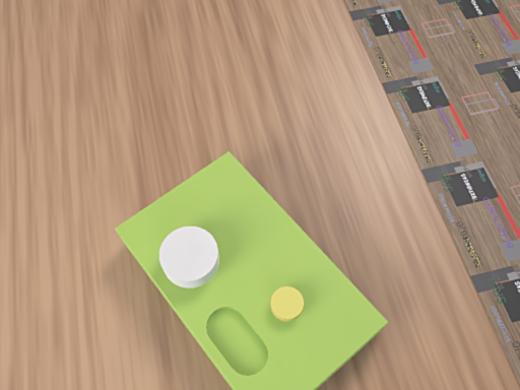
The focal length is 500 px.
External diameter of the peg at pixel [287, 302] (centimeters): 2 cm
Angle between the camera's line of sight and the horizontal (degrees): 62°
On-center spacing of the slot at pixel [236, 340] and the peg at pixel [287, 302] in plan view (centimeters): 4 cm
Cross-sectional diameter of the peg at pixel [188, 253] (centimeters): 4 cm
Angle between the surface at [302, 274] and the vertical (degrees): 90°
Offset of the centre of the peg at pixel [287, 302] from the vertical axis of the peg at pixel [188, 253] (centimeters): 7 cm
